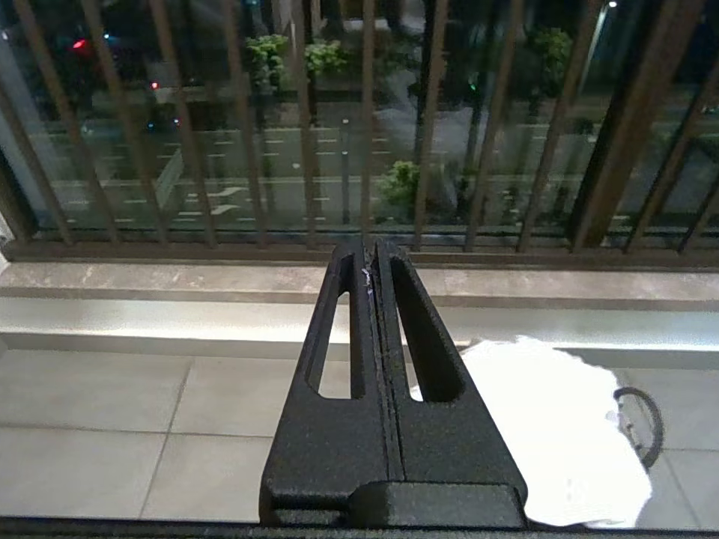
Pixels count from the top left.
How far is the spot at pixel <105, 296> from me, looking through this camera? Roughly 1203 mm.
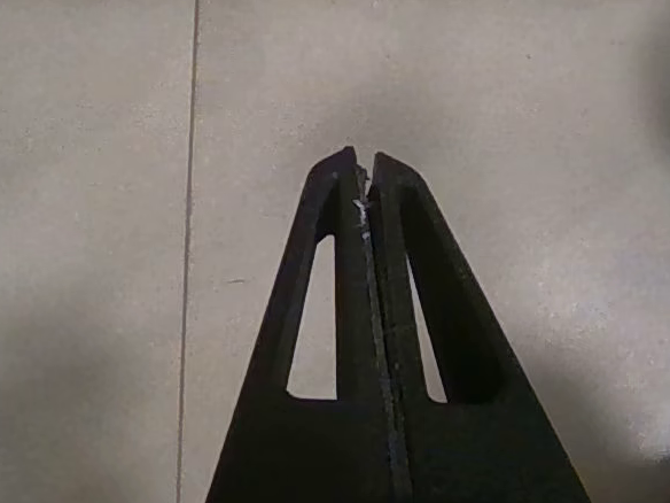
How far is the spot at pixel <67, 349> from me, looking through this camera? Roughly 719 mm.
